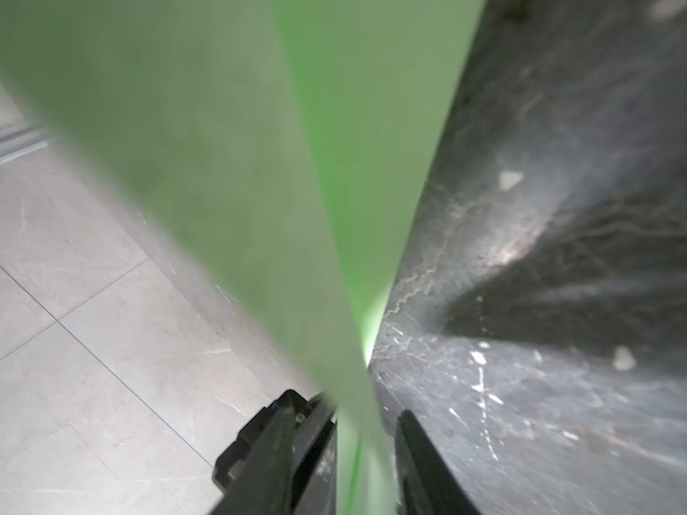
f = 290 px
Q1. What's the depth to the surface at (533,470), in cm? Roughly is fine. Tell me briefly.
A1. The depth of the surface at (533,470) is 11 cm.

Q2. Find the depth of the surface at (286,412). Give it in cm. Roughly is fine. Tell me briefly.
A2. The depth of the surface at (286,412) is 9 cm.

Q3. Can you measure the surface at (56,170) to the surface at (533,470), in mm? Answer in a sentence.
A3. The direct distance between the surface at (56,170) and the surface at (533,470) works out to 815 mm.

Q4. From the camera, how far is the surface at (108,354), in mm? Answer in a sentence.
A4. The estimated depth of the surface at (108,354) from the camera is 571 mm.

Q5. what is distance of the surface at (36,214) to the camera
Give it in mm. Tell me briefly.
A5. The depth of the surface at (36,214) is 544 mm.

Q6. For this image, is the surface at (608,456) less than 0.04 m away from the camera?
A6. no

